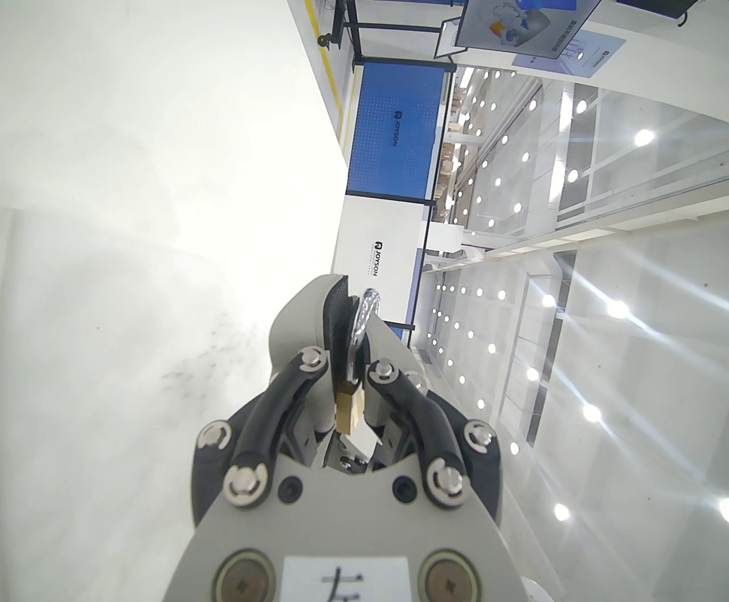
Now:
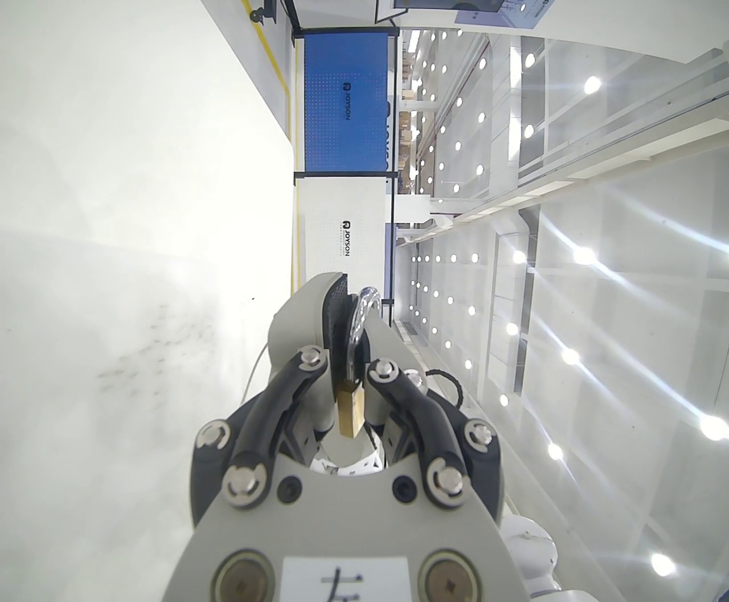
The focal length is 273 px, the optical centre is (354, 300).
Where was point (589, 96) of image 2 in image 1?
[639, 148]
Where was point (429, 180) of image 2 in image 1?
[465, 212]
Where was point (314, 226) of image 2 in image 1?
[346, 242]
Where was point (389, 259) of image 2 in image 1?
[416, 285]
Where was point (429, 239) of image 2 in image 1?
[456, 270]
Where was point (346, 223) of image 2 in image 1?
[378, 244]
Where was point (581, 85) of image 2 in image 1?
[631, 136]
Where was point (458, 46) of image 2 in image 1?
[510, 86]
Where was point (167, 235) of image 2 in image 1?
[239, 248]
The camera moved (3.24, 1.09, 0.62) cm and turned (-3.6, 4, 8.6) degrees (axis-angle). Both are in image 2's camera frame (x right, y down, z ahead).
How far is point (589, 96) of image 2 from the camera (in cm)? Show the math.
In image 1: (639, 148)
Lens distortion: too large to triangulate
Depth ≈ 320.1 cm
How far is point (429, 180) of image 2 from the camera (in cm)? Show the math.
In image 1: (465, 212)
Lens distortion: small
Corrected for the turn = (465, 212) rotated by (3.6, -4, -8.6) degrees = (430, 181)
Disparity in x = 430 − 429 = 1 px, too small to triangulate
Depth ≈ 644.3 cm
